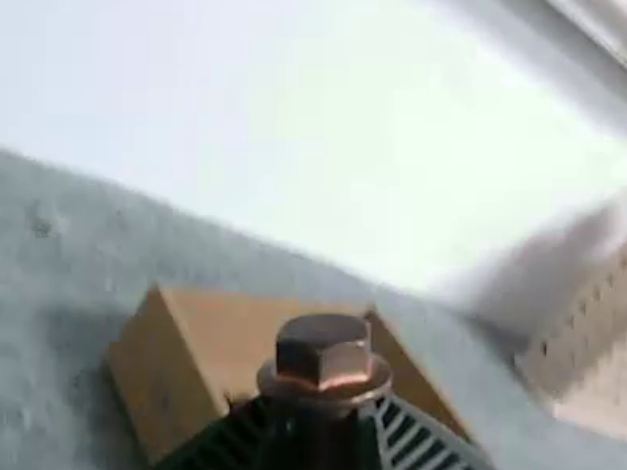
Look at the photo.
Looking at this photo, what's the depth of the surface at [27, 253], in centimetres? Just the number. 38.6
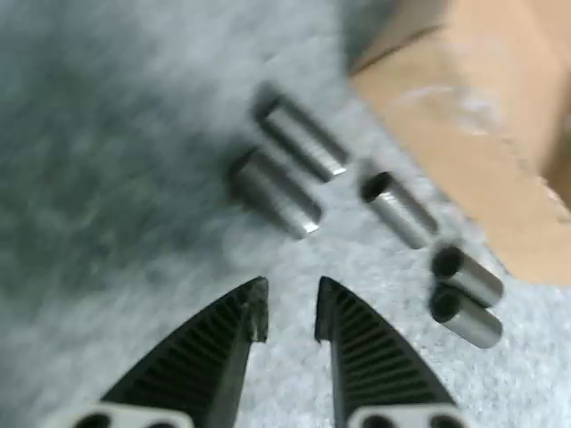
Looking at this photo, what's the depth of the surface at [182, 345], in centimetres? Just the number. 9.5
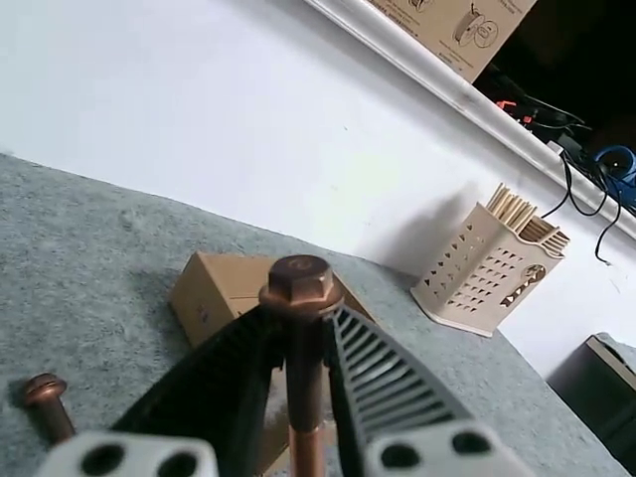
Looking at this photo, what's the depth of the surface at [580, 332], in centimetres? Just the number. 104.5
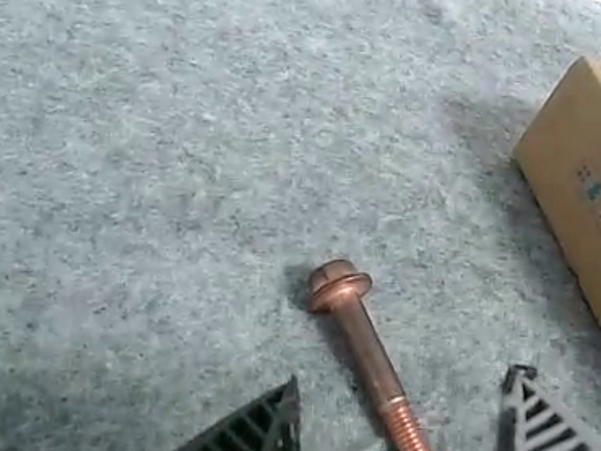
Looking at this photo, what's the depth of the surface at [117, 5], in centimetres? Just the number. 31.8
